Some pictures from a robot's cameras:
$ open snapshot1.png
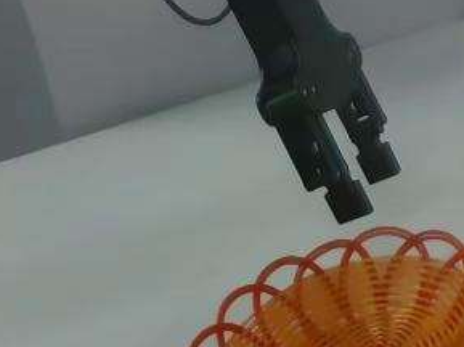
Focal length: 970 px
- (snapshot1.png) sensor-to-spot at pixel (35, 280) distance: 62.5 centimeters
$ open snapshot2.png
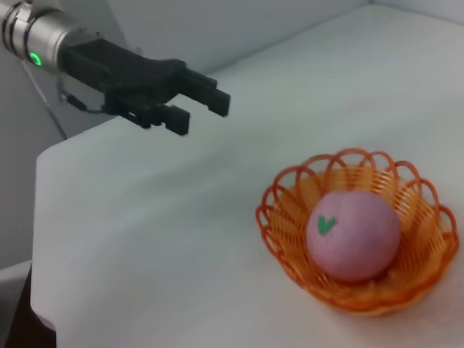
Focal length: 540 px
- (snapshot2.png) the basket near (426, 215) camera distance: 38.2 centimeters
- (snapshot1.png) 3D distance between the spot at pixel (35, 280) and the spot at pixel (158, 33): 31.5 centimeters
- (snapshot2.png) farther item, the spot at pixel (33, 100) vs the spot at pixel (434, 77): the spot at pixel (33, 100)
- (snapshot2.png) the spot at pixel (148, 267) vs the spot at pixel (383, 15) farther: the spot at pixel (383, 15)
